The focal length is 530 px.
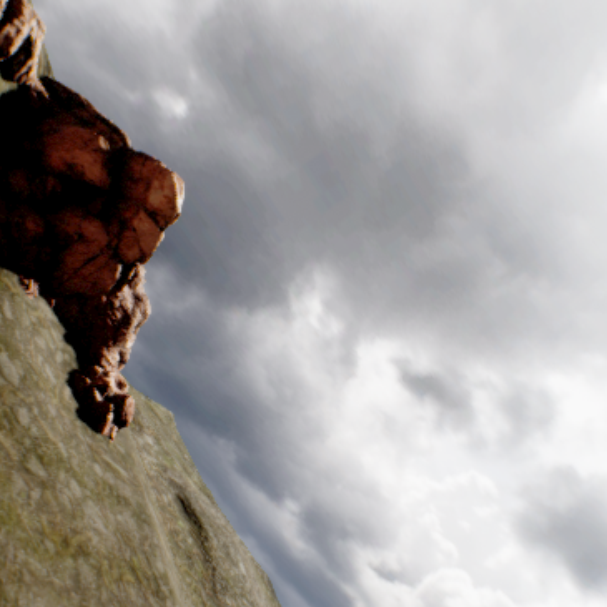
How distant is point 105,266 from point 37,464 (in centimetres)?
1095

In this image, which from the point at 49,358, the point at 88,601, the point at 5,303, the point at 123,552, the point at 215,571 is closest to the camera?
the point at 88,601

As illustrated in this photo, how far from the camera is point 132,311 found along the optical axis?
2772 cm

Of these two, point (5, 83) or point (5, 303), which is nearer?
point (5, 303)

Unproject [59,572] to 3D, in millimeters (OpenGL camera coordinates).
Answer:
(-6723, -7495, -14205)

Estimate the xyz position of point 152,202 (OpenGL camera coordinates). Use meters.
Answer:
(-6.82, 4.33, -25.55)

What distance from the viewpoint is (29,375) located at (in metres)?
18.6

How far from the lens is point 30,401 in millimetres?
17644

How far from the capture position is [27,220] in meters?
22.4

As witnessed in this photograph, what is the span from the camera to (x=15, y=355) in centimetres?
1845

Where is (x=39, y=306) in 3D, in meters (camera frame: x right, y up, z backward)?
(-10.57, -0.36, -22.26)

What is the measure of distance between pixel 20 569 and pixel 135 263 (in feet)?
52.4

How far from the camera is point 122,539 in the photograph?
1828 centimetres

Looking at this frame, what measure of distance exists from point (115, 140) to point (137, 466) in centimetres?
1513

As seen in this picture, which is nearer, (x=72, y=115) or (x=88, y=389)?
(x=88, y=389)

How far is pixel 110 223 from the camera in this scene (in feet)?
81.6

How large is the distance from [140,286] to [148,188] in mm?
5397

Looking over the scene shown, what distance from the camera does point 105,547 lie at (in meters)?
17.0

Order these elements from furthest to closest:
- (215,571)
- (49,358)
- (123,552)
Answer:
(215,571) > (49,358) > (123,552)

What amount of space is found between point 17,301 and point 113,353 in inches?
233

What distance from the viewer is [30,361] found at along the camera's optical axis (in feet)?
63.4

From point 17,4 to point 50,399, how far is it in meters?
14.0

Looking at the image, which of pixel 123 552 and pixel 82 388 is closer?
pixel 123 552
